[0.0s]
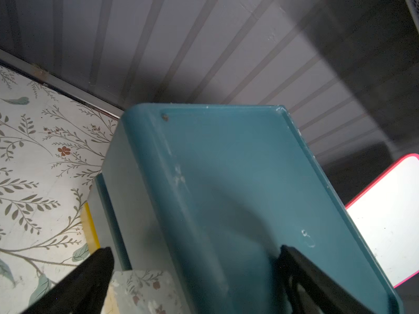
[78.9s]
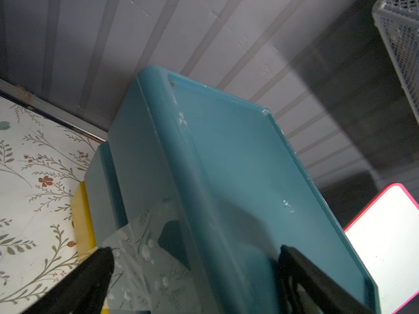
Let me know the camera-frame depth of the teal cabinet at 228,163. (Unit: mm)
The depth is 107 millimetres.

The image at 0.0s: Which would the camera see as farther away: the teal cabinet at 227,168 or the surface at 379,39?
The surface at 379,39 is deeper.

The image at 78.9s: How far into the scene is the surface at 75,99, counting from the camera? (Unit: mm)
Close to 276 millimetres.

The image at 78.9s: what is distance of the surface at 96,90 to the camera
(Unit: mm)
Its depth is about 268 millimetres.

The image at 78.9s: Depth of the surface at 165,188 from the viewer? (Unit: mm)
I'd estimate 80 millimetres.

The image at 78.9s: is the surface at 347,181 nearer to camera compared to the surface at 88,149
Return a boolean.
False

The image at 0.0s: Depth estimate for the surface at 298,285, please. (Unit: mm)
About 84 millimetres from the camera.

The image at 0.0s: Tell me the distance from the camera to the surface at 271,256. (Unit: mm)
Close to 91 millimetres.

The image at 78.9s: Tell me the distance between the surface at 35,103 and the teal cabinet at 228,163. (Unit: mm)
Looks like 330 millimetres.

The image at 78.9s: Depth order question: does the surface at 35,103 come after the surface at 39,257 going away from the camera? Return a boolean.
True

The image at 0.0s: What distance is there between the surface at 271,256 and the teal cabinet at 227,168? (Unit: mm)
46 millimetres or so.

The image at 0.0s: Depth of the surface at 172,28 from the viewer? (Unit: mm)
I'd estimate 242 millimetres.

